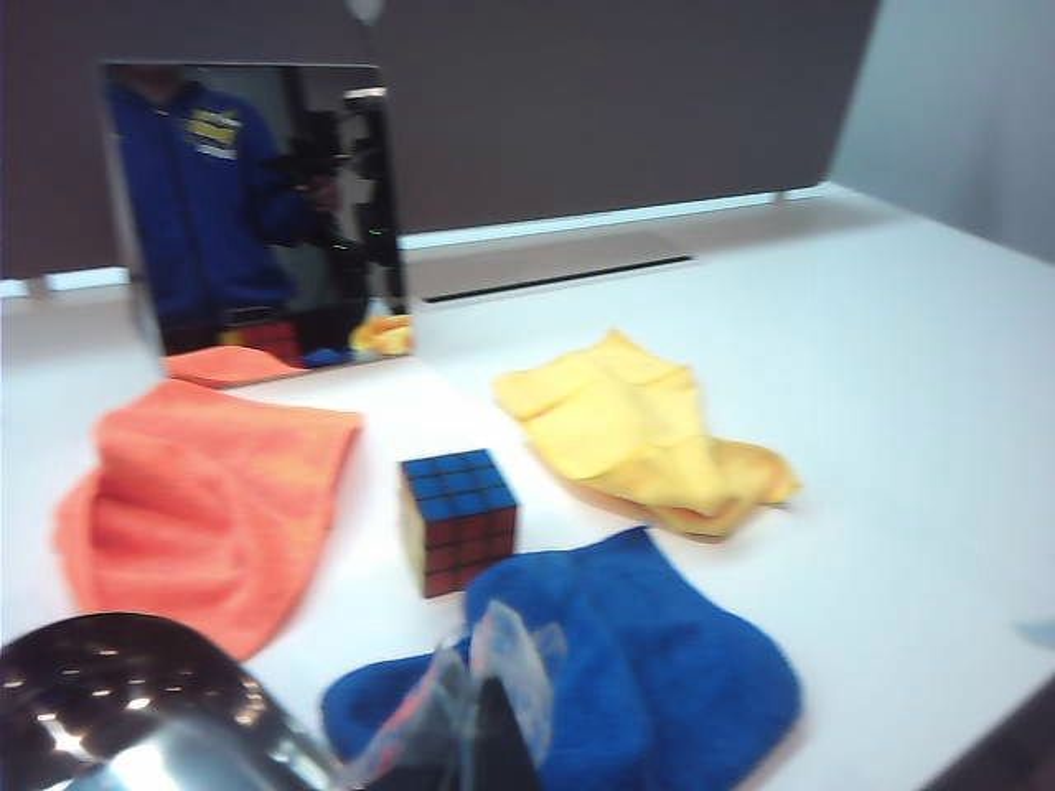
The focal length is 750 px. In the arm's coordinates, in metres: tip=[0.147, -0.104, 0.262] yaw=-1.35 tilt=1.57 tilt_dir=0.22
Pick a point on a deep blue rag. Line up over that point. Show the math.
Deep blue rag: pixel (660, 674)
Going straight down, the gripper lands: below the picture
Error right in the picture ≈ 0.081 m
Error up in the picture ≈ 0.207 m
Picture right, in the arm's axes = (cos(yaw), sin(yaw)) = (cos(-1.35), sin(-1.35)) = (0.219, -0.976)
Picture up, in the arm's axes = (-sin(yaw), cos(yaw)) = (0.976, 0.219)
Move = error right * picture right + error up * picture up = 0.081 * (0.219, -0.976) + 0.207 * (0.976, 0.219) = (0.220, -0.034) m
New position = tip + move = (0.147, -0.104) + (0.220, -0.034) = (0.367, -0.138) m
Length of the move = sqrt(0.220^2 + (-0.034)^2) = 0.223 m
Already lined up (within 0.02 m)? 0.223 >= 0.02, so no
